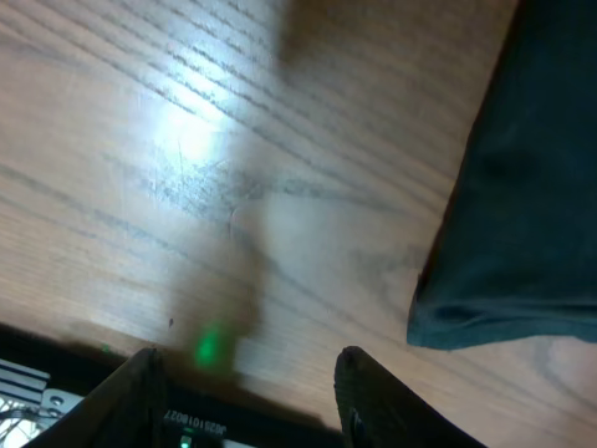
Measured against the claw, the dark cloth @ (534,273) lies right.
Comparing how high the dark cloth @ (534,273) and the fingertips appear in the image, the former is higher.
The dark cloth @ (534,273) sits 18.4cm from the camera.
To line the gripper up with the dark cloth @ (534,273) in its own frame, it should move 13.1cm right and 2.9cm down.
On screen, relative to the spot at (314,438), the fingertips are higher.
